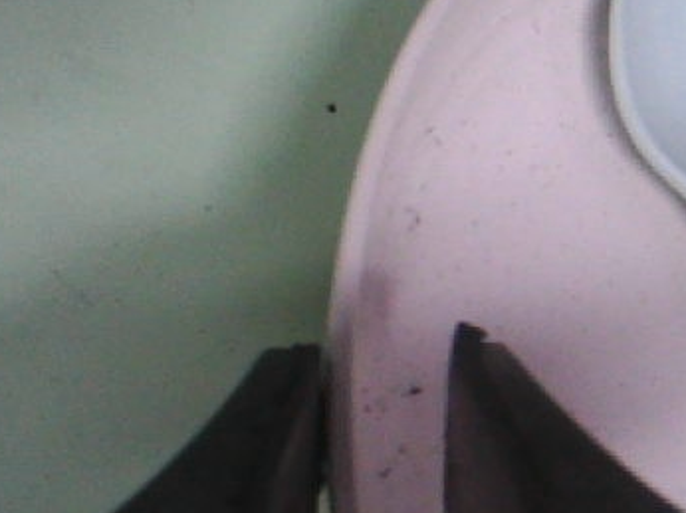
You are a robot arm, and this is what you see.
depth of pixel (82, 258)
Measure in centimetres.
15.7 centimetres
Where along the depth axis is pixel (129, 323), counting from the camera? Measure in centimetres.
15.9 centimetres
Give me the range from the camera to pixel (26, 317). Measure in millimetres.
154 millimetres
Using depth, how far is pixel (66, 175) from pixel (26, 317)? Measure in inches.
0.9 inches
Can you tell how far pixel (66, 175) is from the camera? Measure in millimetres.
158 millimetres
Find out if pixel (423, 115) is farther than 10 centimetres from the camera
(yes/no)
yes
